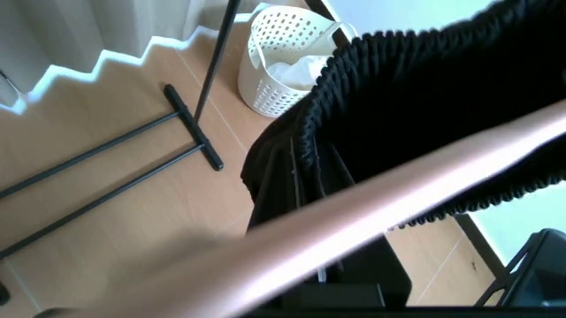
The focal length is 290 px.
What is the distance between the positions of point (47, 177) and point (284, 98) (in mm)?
856

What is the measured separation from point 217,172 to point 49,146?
0.580 metres

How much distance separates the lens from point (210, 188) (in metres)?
1.138

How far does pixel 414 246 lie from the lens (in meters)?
1.410

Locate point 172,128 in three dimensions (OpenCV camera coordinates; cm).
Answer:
(-43.0, -13.0, 115.8)

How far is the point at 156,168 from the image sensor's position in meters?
1.076

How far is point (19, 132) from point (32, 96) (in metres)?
0.137

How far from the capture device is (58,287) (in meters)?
0.883

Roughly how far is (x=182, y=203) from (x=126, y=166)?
9.52 inches

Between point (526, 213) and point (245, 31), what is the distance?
5.410ft

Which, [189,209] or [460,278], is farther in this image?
[460,278]

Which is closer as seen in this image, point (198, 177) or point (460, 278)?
point (198, 177)

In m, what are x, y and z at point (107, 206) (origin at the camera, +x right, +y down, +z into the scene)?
(-0.597, 0.157, 0.994)

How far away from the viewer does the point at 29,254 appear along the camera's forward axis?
88.3 cm

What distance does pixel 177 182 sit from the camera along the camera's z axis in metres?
1.101

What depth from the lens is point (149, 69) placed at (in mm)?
1203

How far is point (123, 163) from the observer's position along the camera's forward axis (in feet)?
3.454

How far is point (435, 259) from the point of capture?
143.3 centimetres

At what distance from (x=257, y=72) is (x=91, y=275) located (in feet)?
2.862

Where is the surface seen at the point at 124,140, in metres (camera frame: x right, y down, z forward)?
(-0.582, -0.075, 1.074)
